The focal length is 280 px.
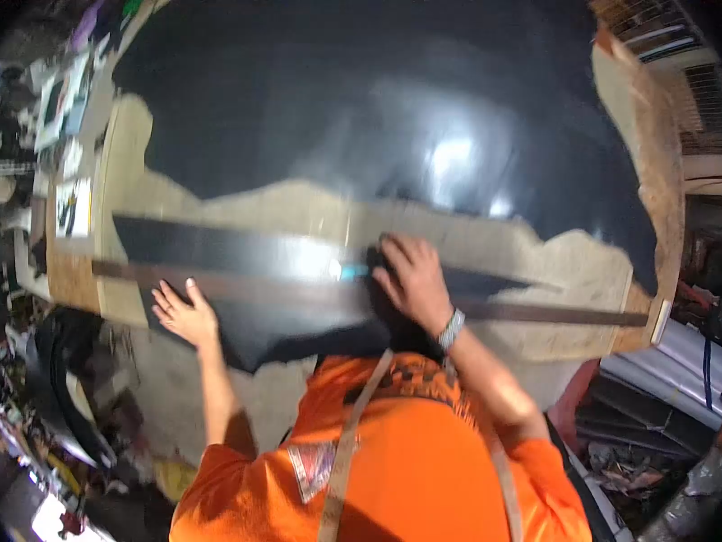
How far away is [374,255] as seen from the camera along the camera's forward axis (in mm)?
502

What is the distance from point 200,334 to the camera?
45.3cm

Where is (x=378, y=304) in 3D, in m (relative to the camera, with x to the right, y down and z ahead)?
(0.034, 0.063, 0.528)

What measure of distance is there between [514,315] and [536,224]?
20.5 cm

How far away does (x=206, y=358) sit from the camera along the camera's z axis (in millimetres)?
438

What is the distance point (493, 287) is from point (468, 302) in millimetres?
66

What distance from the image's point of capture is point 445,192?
0.477 meters

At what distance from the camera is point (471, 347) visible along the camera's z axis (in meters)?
0.378

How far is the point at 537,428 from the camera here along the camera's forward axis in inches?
11.30

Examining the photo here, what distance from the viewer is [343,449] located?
203 mm

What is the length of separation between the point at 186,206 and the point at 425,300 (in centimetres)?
48.1

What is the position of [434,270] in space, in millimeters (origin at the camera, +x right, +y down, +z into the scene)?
(115, 0, 428)

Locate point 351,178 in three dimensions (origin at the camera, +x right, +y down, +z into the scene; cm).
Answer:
(-1.6, -16.3, 47.2)

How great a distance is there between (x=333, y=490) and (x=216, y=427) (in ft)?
1.024

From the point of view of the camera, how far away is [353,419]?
24.4 cm

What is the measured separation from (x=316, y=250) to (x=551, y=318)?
0.571 m

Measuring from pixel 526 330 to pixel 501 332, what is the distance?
0.075 m

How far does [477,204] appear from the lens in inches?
18.96
